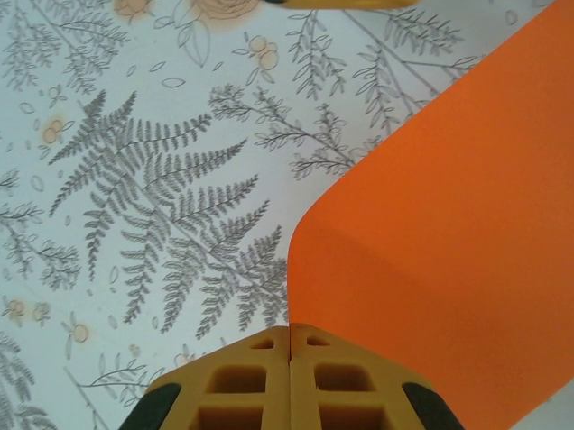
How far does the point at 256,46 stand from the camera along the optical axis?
0.552ft

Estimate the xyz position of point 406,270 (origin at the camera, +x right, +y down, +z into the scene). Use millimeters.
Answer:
(45, 21, 134)

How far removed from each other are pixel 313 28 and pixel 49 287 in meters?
0.183

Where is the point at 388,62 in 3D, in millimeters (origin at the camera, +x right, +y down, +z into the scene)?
(44, -66, 153)

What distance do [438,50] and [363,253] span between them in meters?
0.092

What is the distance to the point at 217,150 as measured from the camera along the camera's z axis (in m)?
0.167

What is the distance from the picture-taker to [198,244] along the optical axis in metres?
0.164

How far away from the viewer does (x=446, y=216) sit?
13.2 cm

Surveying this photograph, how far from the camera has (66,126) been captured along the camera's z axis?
190 mm

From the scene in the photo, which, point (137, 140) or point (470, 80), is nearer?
point (470, 80)

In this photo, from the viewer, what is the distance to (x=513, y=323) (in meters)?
0.124

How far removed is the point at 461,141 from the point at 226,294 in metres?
0.115

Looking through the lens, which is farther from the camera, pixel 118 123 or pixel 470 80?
pixel 118 123

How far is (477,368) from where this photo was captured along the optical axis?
126 millimetres

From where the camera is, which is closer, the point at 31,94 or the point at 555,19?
the point at 555,19

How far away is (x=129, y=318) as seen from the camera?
0.168m

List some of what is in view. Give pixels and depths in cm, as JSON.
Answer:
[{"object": "sheet", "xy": [449, 224], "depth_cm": 13.2}]

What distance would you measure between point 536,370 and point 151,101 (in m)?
0.199
